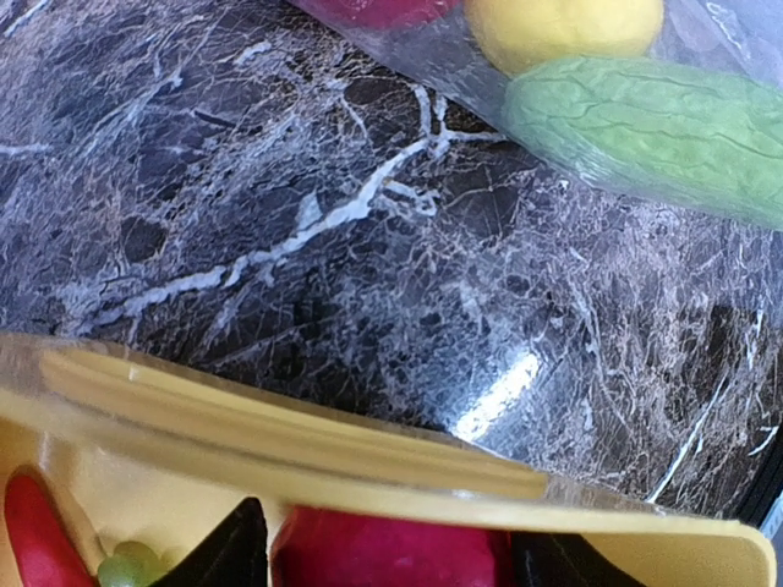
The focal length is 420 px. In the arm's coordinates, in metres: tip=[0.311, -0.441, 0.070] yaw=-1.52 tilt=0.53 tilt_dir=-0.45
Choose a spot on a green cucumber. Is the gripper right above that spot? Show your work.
Green cucumber: pixel (649, 122)
Spot straight below the gripper: (391, 517)
Error right in the picture ≈ 0.063 m
Error up in the picture ≈ 0.096 m
Picture right, in the arm's axes = (cos(yaw), sin(yaw)) = (cos(-1.52), sin(-1.52)) = (0.051, -0.999)
Picture up, in the arm's axes = (-sin(yaw), cos(yaw)) = (0.999, 0.051)
Move = error right · picture right + error up · picture up = 0.063 · (0.051, -0.999) + 0.096 · (0.999, 0.051) = (0.099, -0.058) m
New position = tip + move = (0.311, -0.441) + (0.099, -0.058) = (0.410, -0.499) m
Distance to move = √(0.099² + (-0.058)²) = 0.115 m
Lined up (within 0.02 m)? 0.115 ≥ 0.02, so no
